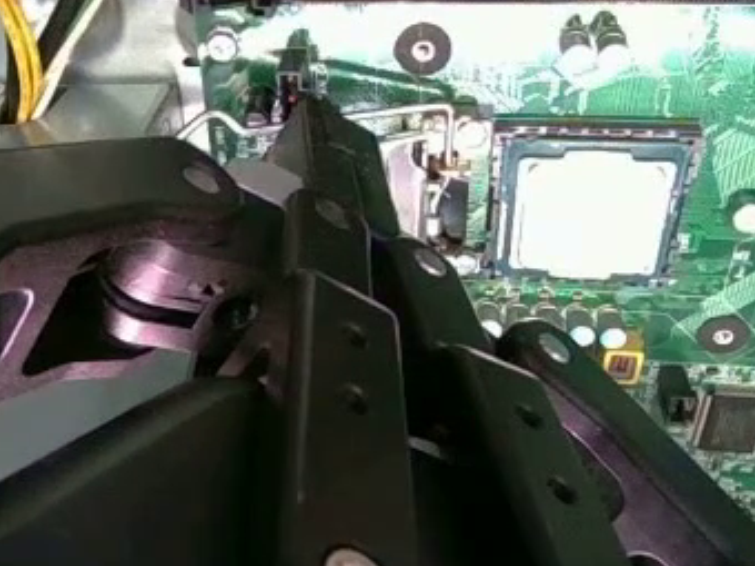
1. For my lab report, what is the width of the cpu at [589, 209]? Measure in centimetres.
3.9 centimetres
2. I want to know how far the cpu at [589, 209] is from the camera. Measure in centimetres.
19.6 centimetres
